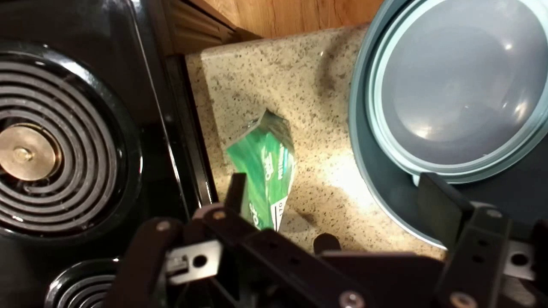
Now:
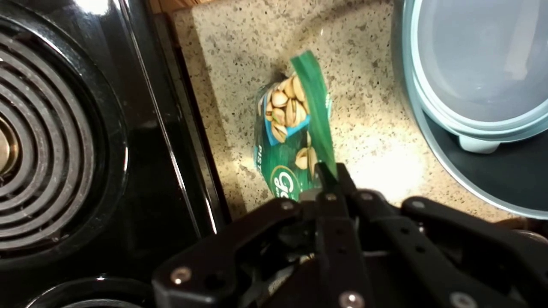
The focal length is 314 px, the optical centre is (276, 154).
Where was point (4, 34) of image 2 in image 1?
[57, 77]
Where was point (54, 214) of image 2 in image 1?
[85, 209]
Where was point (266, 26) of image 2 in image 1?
[261, 71]
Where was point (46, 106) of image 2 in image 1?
[84, 130]
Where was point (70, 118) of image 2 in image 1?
[101, 140]
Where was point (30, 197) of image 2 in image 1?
[68, 195]
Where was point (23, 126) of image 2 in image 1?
[66, 143]
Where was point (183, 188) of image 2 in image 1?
[182, 198]
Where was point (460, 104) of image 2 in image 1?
[418, 147]
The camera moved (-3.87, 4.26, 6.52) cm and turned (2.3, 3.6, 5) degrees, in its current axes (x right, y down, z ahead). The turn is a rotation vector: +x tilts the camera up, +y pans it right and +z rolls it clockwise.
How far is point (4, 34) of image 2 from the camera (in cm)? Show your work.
Match in image 1: (57, 77)
Lens distortion: small
Without the rotation = (57, 77) rotated by (-2.3, -3.6, -5) degrees = (23, 108)
Parallax in y = 108 - 34 = 74 px
Pixels from centre = 108 - 154 = -46 px
Depth = (focal length * move down - pixels from centre * move ahead) / parallax = (314 * 4.26 - (-46) * 6.52) / 74 = (1337.64 - (-299.92)) / 74 = 1637.56 / 74 = 22.1 cm
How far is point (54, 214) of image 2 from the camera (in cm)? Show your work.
Match in image 1: (85, 209)
Lens distortion: small
Without the rotation = (85, 209) rotated by (-2.3, -3.6, -5) degrees = (61, 243)
Parallax in y = 243 - 214 = 29 px
Pixels from centre = 243 - 154 = 89 px
Depth = (focal length * move down - pixels from centre * move ahead) / parallax = (314 * 4.26 - 89 * 6.52) / 29 = (1337.64 - 580.28) / 29 = 757.36 / 29 = 26.1 cm
